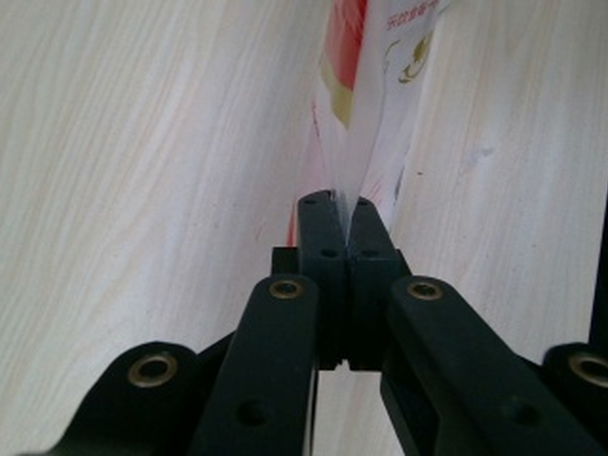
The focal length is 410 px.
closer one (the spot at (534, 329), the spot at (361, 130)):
the spot at (361, 130)
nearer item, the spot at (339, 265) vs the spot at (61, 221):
the spot at (339, 265)
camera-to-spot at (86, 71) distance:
10.9 in
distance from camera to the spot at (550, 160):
9.2 in
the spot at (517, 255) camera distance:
8.7 in
